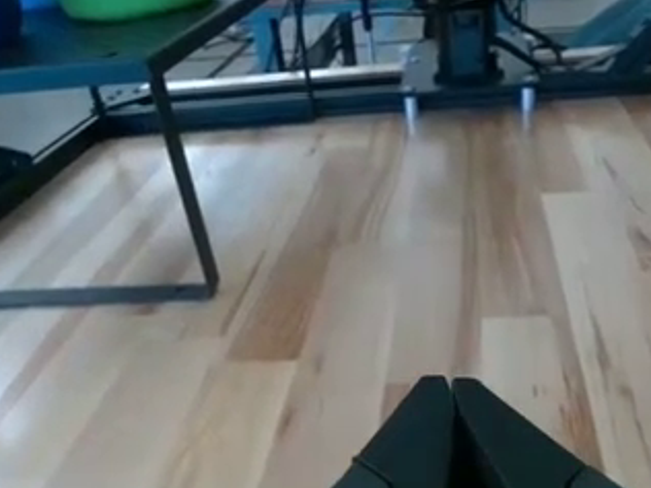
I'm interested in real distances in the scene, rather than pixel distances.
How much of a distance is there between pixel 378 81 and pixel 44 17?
1.008 feet

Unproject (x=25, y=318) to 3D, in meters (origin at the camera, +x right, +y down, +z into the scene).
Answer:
(-0.172, 0.044, 0.404)

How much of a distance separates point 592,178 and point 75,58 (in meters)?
0.329

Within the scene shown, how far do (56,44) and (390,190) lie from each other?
0.228 metres

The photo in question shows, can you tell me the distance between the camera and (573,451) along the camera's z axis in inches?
9.61

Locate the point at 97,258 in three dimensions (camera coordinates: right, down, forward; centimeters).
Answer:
(-14.9, 1.1, 46.0)

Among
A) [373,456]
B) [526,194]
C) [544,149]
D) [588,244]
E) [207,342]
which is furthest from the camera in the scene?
[544,149]

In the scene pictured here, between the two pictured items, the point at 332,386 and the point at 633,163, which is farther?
the point at 633,163

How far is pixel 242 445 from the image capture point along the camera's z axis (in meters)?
0.279

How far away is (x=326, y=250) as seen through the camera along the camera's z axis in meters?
0.422

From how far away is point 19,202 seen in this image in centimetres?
56.9

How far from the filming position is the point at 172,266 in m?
0.433

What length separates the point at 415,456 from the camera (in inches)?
2.89

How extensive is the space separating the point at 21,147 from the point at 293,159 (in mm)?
245

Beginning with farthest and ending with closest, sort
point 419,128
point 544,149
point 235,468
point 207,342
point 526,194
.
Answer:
point 419,128 > point 544,149 > point 526,194 > point 207,342 > point 235,468

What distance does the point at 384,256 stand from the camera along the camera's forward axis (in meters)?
0.403

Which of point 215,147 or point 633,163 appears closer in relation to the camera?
point 633,163

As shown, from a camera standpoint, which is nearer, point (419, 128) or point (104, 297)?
point (104, 297)

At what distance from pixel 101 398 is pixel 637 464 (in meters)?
0.240

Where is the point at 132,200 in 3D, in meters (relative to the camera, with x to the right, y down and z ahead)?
(-0.148, -0.032, 0.542)

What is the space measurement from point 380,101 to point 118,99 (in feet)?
0.903

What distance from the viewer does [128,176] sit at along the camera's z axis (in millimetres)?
592

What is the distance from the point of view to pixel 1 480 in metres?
0.284
